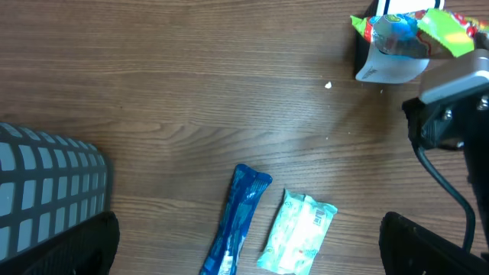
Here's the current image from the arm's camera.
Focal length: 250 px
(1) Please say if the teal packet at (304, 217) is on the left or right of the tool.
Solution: Right.
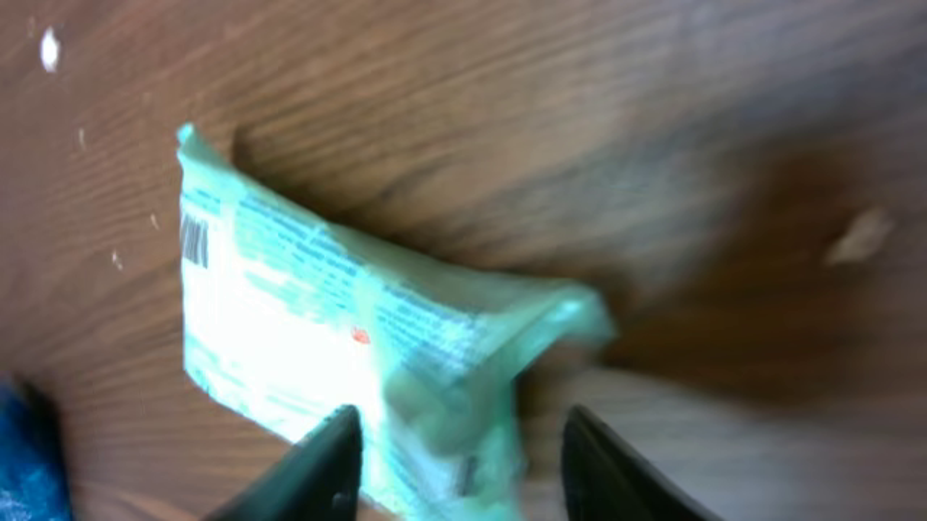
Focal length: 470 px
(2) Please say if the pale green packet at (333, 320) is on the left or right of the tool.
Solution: Left.
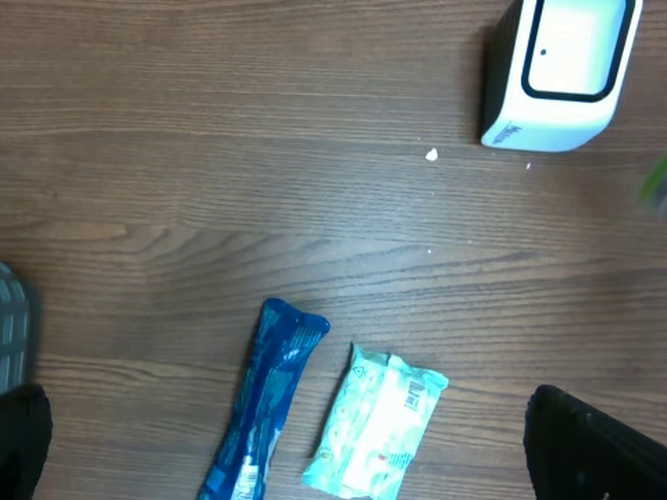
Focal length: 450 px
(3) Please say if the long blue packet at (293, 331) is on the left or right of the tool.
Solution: Right.
